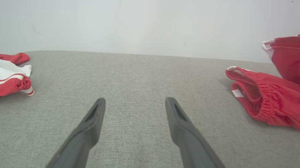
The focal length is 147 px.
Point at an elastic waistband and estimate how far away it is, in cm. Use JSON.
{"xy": [254, 96], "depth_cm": 23.9}
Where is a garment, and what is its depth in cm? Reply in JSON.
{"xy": [279, 104], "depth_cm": 21.2}
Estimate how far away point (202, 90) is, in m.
0.289
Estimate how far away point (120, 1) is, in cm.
52.1
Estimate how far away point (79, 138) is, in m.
0.073
